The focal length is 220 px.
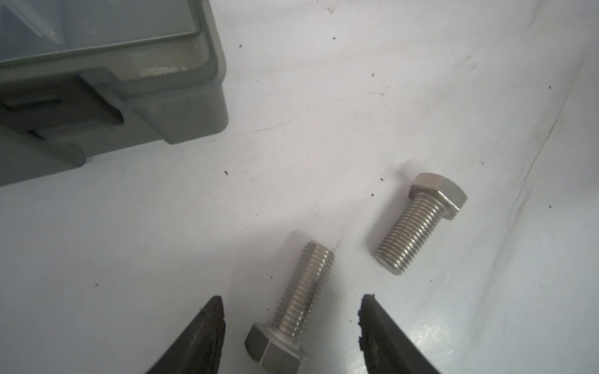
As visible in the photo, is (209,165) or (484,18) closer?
(209,165)

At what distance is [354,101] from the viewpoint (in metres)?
0.14

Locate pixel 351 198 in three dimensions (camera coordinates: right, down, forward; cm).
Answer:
(2.9, 0.6, 12.3)

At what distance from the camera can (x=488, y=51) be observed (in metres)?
0.17

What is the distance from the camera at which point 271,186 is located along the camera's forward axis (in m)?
0.12

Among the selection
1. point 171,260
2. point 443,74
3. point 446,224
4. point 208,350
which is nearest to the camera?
point 208,350

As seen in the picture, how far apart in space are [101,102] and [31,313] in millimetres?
93

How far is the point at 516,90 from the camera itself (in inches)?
6.36

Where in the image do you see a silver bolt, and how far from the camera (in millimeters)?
(303, 292), 95 millimeters

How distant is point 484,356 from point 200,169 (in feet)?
0.56

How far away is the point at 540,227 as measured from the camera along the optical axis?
5.49 inches

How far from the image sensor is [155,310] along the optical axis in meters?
0.10

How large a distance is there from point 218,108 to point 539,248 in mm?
195

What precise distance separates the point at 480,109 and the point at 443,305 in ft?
0.40

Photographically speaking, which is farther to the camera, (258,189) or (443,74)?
(443,74)

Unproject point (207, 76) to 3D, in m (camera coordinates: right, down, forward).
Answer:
(-0.032, -0.036, 0.074)

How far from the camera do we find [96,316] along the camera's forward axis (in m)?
0.09

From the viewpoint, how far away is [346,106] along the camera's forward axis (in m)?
0.14
